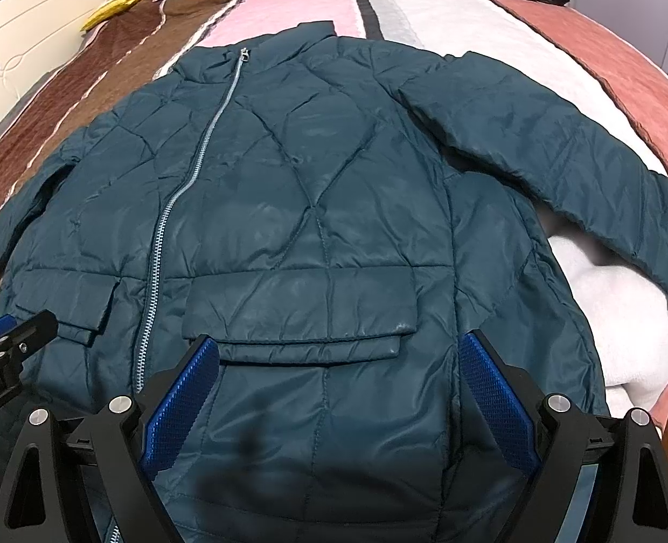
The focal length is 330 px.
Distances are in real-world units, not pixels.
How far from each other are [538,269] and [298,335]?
0.484ft

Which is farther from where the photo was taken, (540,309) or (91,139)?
(91,139)

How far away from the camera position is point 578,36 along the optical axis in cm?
39.6

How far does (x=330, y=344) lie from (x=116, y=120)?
42.4cm

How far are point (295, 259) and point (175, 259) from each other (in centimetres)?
8.8

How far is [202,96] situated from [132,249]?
238 mm

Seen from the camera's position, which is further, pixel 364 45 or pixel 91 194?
pixel 364 45

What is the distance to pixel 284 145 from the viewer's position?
261 millimetres

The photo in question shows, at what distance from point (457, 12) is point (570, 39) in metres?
0.239

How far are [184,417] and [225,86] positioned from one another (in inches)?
15.48

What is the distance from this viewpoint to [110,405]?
66 millimetres

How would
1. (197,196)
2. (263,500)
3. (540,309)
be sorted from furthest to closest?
1. (197,196)
2. (540,309)
3. (263,500)

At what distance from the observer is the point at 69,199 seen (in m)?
0.262

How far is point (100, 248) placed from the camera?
221 mm

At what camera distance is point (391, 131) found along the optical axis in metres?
0.258

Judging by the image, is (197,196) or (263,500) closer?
(263,500)

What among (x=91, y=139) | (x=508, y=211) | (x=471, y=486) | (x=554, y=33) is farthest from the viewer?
(x=554, y=33)

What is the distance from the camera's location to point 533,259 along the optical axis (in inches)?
6.87

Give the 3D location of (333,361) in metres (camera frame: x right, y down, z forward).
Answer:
(-0.001, 0.049, 0.175)

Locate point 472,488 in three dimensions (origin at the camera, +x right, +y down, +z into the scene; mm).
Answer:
(59, 94, 110)

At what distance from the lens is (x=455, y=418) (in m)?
0.140

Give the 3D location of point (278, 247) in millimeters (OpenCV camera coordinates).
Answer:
(-35, -15, 207)

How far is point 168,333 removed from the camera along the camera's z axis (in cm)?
19.4
